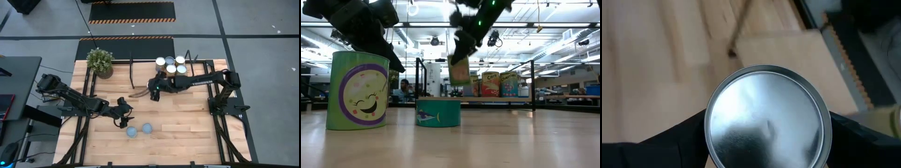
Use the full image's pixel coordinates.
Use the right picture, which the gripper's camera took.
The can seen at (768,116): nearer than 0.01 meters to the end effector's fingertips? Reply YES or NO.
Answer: NO.
